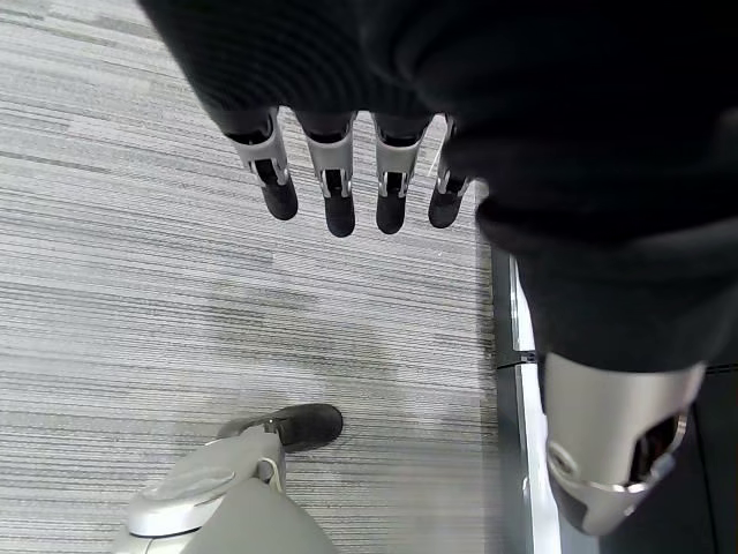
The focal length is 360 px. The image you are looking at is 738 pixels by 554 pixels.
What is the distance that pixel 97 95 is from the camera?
575 millimetres

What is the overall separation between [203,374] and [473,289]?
1.569 feet

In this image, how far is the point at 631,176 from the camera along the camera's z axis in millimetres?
49

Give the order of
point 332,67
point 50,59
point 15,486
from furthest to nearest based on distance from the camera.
point 50,59, point 15,486, point 332,67

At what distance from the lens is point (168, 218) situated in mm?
565

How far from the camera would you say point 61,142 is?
1.789ft

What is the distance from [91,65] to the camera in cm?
58.3

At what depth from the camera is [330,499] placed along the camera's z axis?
540 millimetres

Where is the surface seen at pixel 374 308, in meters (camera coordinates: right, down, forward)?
(-0.005, 0.019, 0.622)

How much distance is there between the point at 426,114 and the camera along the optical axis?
7.9cm

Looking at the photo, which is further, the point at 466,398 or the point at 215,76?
the point at 466,398

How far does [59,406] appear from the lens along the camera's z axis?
480 mm

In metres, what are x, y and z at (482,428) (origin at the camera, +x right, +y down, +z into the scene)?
(0.182, 0.226, 0.623)

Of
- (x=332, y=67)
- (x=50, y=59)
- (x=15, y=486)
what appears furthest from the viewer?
(x=50, y=59)

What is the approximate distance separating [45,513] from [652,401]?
0.661 meters

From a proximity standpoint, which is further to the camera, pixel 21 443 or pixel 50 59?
pixel 50 59

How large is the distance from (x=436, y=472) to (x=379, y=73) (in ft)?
2.046

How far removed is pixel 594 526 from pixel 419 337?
0.553 meters

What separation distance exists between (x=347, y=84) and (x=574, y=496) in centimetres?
9.7

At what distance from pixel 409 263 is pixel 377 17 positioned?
611 mm

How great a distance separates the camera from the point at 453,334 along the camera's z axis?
0.649 m

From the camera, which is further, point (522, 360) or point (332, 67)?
point (522, 360)

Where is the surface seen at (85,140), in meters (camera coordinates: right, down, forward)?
(-0.448, -0.242, 0.556)
